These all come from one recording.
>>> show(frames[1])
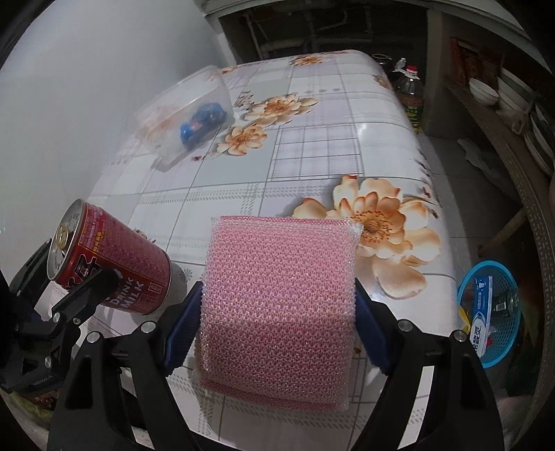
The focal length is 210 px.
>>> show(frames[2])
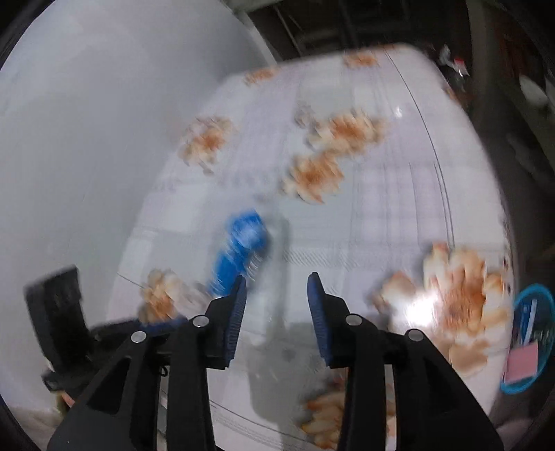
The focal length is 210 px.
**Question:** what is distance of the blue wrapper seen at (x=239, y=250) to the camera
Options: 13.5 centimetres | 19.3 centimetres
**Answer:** 19.3 centimetres

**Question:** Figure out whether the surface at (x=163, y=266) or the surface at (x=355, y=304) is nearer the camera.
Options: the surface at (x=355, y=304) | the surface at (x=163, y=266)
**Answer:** the surface at (x=355, y=304)

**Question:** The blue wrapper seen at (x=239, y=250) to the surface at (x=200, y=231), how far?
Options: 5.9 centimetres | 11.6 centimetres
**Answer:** 11.6 centimetres

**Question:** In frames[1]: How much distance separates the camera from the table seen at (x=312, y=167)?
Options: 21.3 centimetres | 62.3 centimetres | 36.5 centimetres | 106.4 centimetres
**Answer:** 21.3 centimetres

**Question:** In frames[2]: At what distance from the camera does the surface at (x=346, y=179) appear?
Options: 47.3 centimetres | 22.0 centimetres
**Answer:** 22.0 centimetres

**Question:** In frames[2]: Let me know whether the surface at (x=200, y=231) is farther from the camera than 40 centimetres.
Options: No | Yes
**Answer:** No

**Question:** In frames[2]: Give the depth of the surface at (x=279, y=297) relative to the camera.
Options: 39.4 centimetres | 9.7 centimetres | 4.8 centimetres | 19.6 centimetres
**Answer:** 19.6 centimetres

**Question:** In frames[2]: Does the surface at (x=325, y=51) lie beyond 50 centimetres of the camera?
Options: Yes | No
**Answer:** Yes

